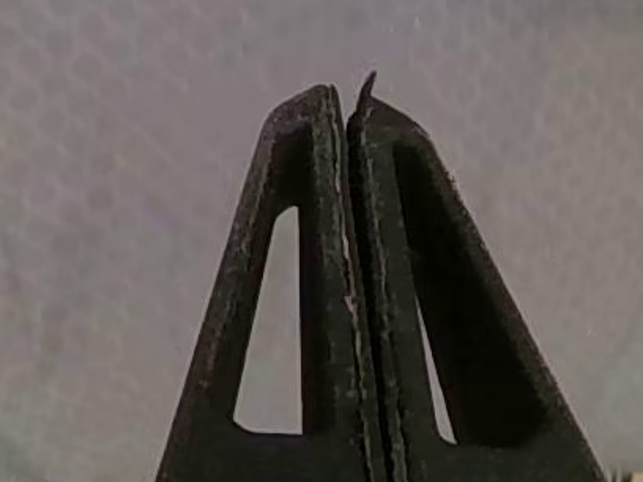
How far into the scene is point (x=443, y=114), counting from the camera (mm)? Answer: 264 millimeters
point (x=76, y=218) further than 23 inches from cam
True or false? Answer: False
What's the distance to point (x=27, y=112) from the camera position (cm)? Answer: 22.0 centimeters
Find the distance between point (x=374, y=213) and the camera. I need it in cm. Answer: 10.4 centimeters
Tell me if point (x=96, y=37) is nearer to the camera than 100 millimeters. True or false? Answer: False
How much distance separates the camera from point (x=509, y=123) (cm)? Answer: 27.4 centimeters
